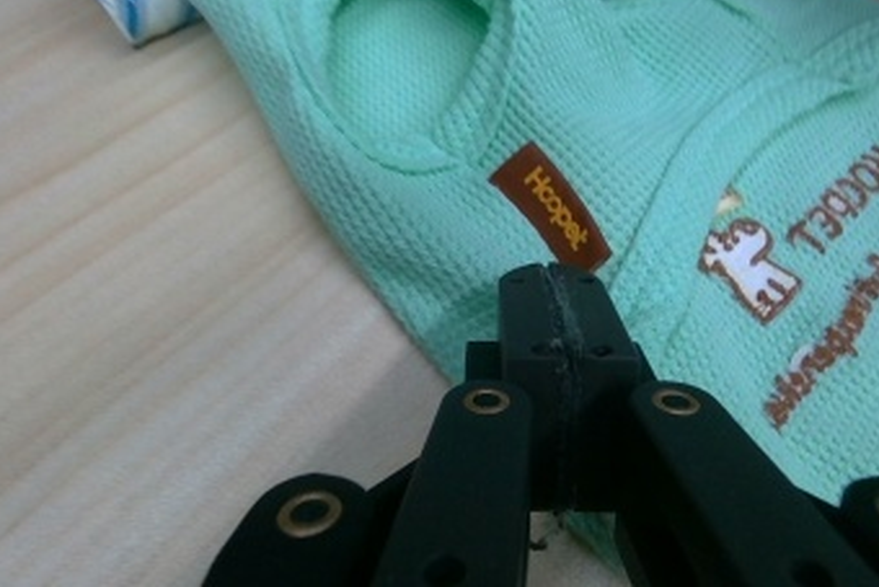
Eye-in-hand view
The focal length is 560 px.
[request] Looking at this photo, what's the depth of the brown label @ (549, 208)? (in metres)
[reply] ~0.112m
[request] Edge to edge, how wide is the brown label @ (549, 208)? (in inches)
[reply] ~0.4in
